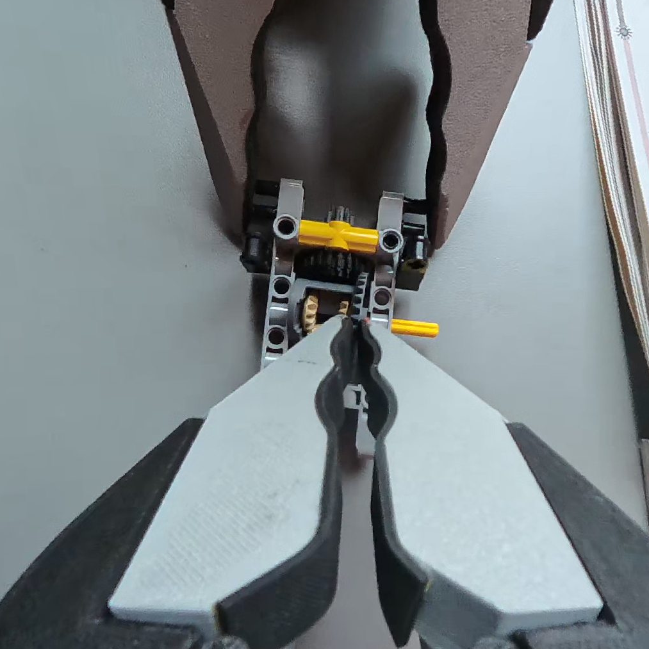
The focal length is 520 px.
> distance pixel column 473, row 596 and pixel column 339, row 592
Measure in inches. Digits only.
4.5
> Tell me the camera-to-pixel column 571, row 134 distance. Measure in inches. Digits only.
7.6
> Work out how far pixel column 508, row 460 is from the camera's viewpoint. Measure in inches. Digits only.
3.3
